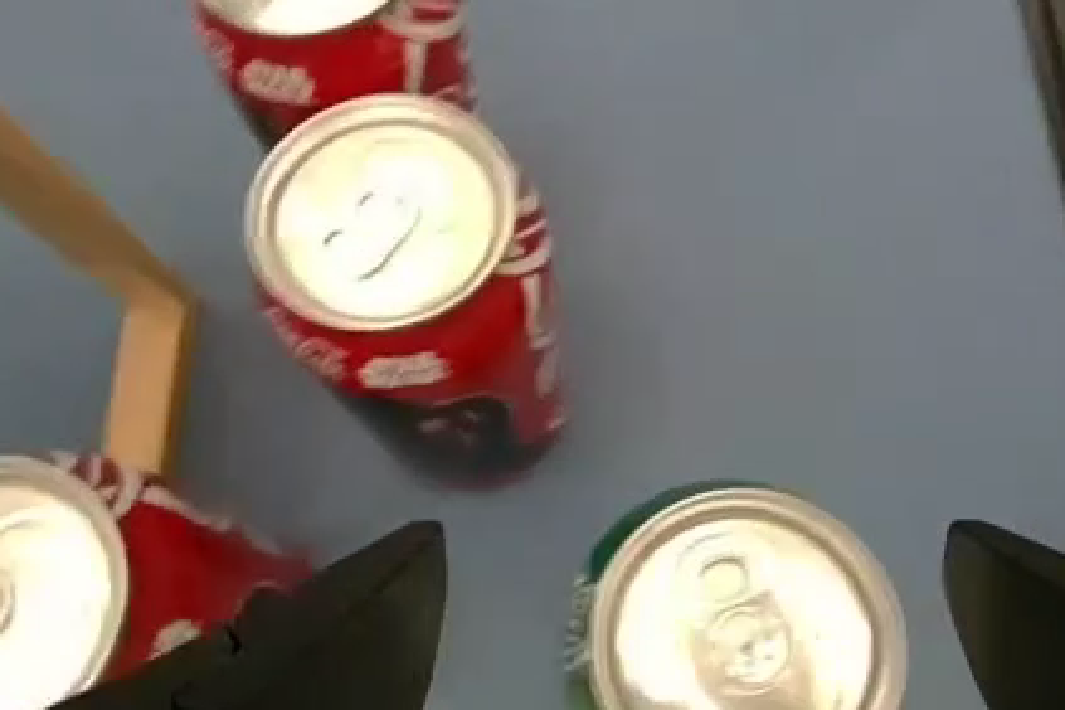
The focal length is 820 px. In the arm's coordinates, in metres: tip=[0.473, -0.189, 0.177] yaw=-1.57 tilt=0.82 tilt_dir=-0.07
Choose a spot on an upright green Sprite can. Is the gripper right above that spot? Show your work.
Upright green Sprite can: pixel (738, 648)
Going straight down, the gripper lands at: (667, 617)
Gap right in the image: about 0.012 m
Gap up in the image: about -0.005 m
Image right, in the arm's axes = (cos(yaw), sin(yaw)) = (cos(-1.57), sin(-1.57)) = (0.001, -1.000)
Image up, in the arm's axes = (-sin(yaw), cos(yaw)) = (1.000, 0.001)
Move = gap right * image right + gap up * image up = 0.012 * (0.001, -1.000) + (-0.005) * (1.000, 0.001) = (-0.005, -0.012) m
Target = tip + move = (0.473, -0.189) + (-0.005, -0.012) = (0.468, -0.201) m
Distance to move = sqrt((-0.005)^2 + (-0.012)^2) = 0.013 m
Lined up (within 0.02 m)? 0.013 < 0.02, so yes
